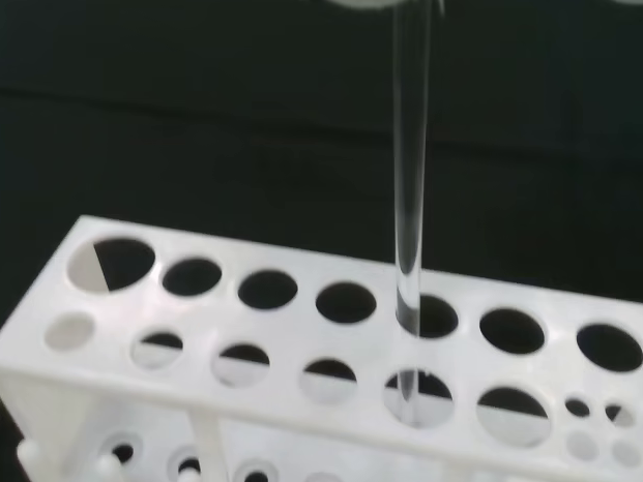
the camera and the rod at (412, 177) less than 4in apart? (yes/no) No.
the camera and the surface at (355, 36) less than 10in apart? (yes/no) No.
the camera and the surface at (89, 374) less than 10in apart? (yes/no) Yes.
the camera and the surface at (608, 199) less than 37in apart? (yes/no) Yes.
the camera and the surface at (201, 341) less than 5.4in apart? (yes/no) No.
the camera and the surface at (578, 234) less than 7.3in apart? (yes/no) No.
